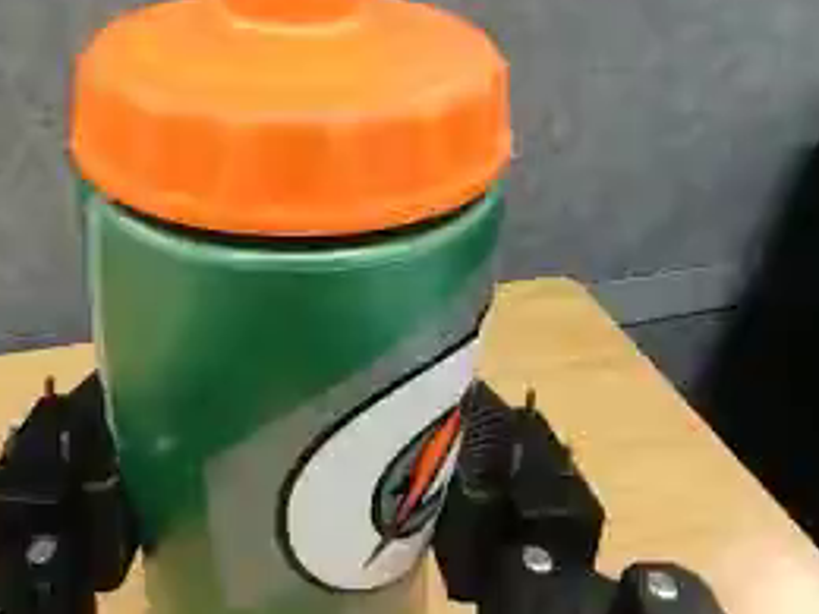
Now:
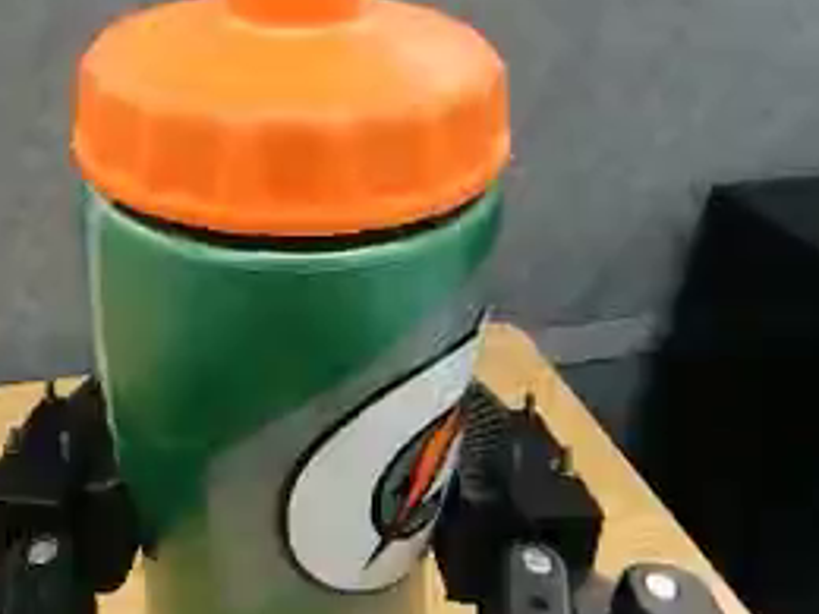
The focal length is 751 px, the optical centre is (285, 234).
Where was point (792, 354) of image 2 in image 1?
out of view
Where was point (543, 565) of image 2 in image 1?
on the gripper
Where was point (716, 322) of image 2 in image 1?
out of view
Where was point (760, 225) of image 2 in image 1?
out of view
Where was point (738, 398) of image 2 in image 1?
out of view
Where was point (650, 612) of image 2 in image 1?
on the gripper
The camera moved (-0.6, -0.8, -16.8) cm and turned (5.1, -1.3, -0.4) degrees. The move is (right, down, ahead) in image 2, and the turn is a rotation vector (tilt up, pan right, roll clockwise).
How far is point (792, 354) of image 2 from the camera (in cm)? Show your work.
Same point in image 1: out of view, so can't triangulate
Depth ~ 54.4 cm
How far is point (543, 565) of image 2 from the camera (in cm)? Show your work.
Same point in image 1: it moves with the camera, so can't triangulate
Depth ~ 12.6 cm
